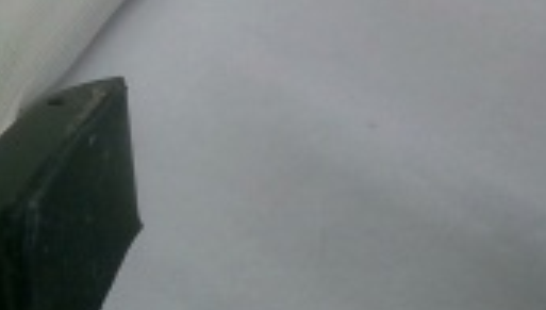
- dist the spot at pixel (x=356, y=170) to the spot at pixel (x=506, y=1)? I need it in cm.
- approx. 4.9 cm
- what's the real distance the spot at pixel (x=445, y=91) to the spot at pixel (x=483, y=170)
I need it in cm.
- approx. 1.8 cm
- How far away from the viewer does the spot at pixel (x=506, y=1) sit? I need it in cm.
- approx. 14.1 cm
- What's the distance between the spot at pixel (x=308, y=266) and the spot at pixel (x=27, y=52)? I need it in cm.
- approx. 8.1 cm
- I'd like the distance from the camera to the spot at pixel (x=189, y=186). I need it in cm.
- approx. 13.9 cm
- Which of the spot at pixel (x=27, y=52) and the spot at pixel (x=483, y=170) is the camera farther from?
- the spot at pixel (x=27, y=52)
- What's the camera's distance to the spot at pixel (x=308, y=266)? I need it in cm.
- approx. 12.7 cm
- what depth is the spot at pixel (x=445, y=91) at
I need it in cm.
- approx. 13.6 cm
